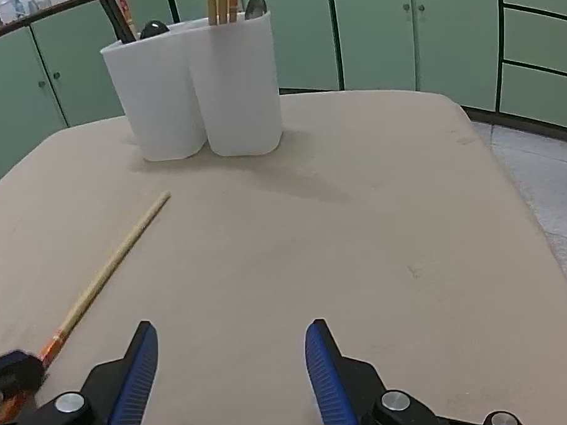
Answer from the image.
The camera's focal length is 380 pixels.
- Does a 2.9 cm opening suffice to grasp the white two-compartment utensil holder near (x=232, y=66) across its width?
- no
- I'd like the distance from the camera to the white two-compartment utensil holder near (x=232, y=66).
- 27.8 cm
